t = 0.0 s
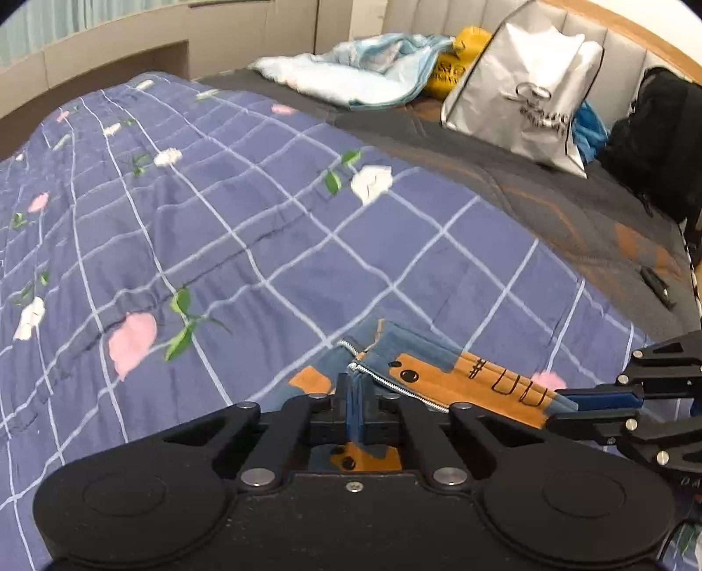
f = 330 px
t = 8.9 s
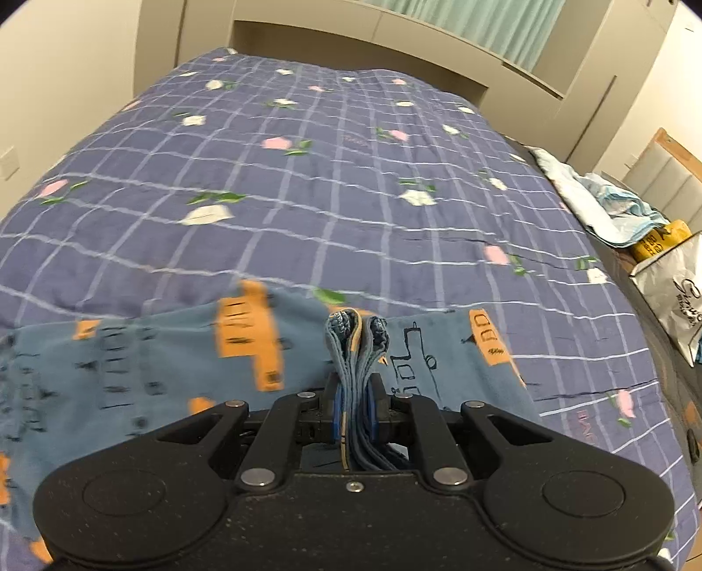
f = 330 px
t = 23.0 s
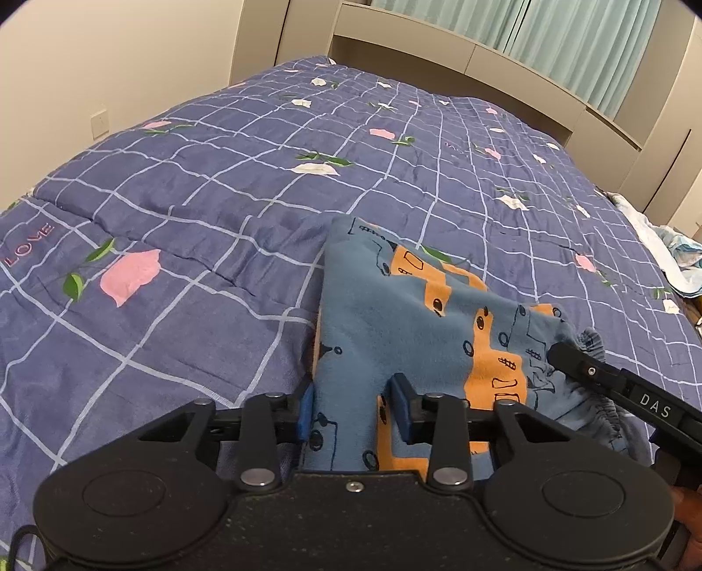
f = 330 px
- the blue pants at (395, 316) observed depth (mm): 171
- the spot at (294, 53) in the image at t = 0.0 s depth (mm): 1410
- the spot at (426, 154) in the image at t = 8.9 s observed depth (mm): 574
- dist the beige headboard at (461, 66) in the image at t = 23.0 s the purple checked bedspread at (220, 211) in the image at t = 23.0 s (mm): 1646
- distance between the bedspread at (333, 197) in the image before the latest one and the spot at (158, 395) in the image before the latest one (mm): 304
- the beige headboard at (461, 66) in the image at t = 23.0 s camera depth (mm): 1270
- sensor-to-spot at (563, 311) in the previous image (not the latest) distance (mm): 369
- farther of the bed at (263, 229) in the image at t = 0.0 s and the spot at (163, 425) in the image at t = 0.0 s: bed at (263, 229) in the image at t = 0.0 s
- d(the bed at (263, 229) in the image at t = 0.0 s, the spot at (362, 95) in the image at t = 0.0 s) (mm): 559
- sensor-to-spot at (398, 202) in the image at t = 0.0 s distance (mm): 268
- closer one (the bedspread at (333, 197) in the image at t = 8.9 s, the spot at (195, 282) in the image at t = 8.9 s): spot at (195, 282) in the image at t = 8.9 s
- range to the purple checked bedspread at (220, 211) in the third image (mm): 242
